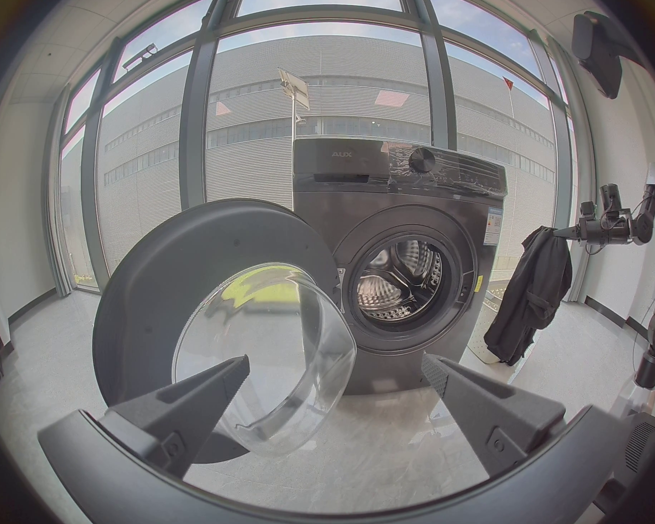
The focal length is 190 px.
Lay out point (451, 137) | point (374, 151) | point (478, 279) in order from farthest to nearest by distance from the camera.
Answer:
point (451, 137) > point (478, 279) > point (374, 151)

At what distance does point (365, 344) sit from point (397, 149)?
53.0 centimetres

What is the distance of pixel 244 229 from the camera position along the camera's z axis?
0.644ft

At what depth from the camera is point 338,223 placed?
1.371 feet

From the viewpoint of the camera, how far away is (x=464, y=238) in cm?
42.9

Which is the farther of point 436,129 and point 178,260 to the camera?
point 436,129

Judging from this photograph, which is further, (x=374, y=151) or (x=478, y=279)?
(x=478, y=279)

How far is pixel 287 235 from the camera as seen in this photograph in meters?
0.256

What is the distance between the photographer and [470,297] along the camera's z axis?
0.478 m

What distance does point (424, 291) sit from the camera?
745mm

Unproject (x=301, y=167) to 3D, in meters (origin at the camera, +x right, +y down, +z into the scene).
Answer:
(-0.057, -0.204, 0.371)

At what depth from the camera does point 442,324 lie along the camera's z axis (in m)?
0.507

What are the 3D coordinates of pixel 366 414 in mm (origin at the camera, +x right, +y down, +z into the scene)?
(141, 558, 549)

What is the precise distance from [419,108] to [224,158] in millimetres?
1201

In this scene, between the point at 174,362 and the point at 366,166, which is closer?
the point at 174,362

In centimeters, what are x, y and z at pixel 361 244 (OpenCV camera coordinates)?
(8.3, -4.3, 44.2)

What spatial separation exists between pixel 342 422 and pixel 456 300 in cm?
56.7

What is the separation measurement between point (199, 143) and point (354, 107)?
92.2 cm

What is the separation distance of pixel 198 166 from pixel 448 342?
1443mm

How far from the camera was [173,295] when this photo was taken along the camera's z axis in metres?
0.138

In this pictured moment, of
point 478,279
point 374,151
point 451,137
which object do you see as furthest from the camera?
point 451,137

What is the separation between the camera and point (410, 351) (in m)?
0.529

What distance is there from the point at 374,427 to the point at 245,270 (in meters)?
0.688
